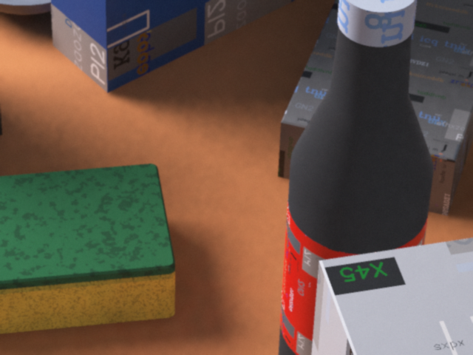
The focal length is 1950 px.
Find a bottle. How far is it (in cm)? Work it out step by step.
Pixel: (355, 162)
Endpoints: (289, 173), (432, 183)
Span in pixels = √((432 - 289)² + (183 - 173)²) = 143 px
Actual span ≈ 5.9 cm
Depth = focal length × actual span / span in pixels = 1950 × 5.9 / 143 = 80.5 cm
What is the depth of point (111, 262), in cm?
91.4
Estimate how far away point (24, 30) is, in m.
1.095
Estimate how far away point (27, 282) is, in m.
0.905
